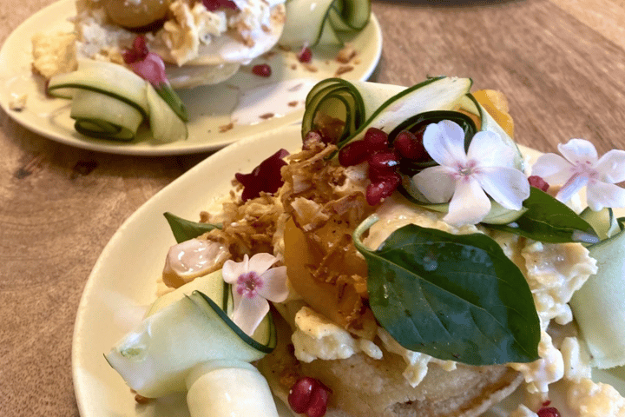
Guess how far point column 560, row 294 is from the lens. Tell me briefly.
Estimated at 202mm.

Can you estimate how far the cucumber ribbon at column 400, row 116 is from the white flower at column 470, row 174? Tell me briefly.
Estimated: 30mm.

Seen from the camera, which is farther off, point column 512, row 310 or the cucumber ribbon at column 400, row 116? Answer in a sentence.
The cucumber ribbon at column 400, row 116 is more distant.

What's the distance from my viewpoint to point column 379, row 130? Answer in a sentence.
It's roughly 209mm from the lens.

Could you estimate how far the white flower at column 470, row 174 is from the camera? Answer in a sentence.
I'd say 190mm.

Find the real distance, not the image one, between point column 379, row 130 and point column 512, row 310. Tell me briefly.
About 63mm apart.

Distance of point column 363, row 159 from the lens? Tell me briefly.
210mm from the camera.

